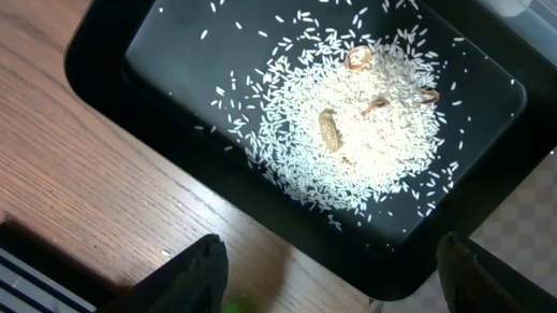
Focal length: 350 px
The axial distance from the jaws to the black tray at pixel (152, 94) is 16.5 cm.
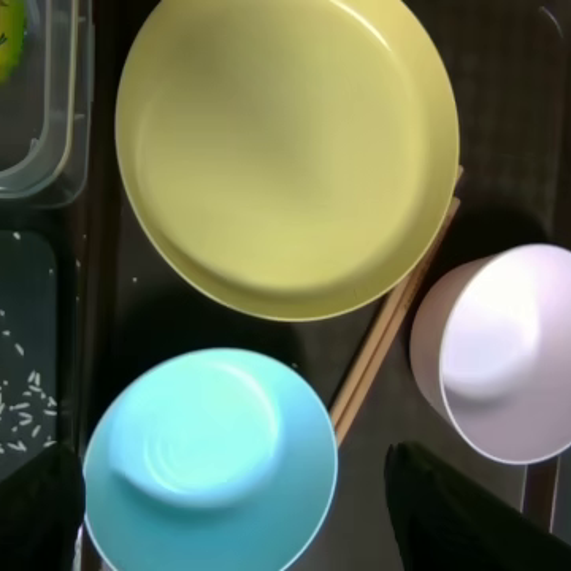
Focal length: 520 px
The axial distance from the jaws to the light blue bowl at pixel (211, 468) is 13.7 cm.
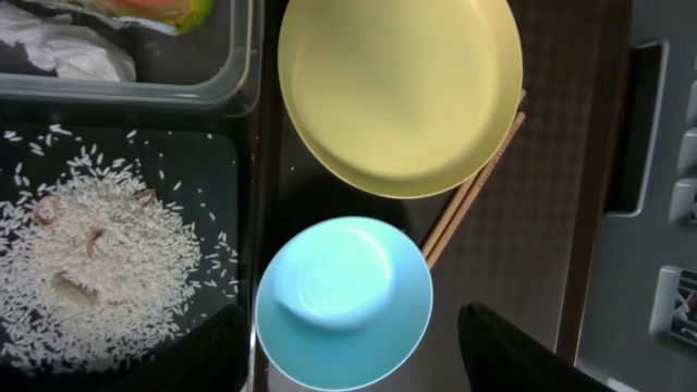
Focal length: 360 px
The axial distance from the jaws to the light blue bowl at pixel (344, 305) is 14.1 cm.
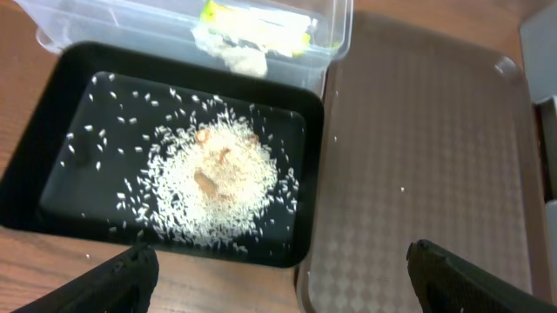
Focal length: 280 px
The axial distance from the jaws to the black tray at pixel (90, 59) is 23.9 cm.
